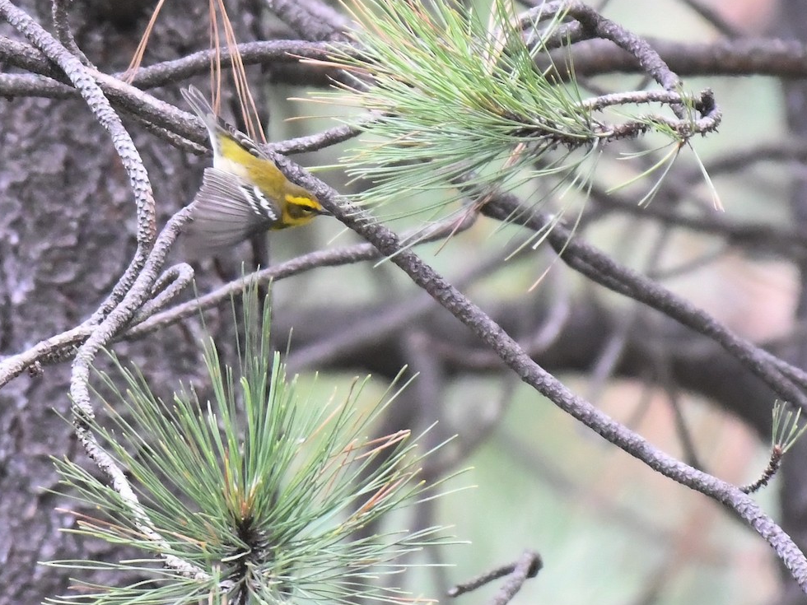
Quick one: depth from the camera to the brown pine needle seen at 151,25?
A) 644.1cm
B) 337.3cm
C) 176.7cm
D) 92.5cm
D) 92.5cm
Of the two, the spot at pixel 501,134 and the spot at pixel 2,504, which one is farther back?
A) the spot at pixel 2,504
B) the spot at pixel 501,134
A) the spot at pixel 2,504
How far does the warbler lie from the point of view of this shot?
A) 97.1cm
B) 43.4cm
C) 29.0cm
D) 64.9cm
A) 97.1cm
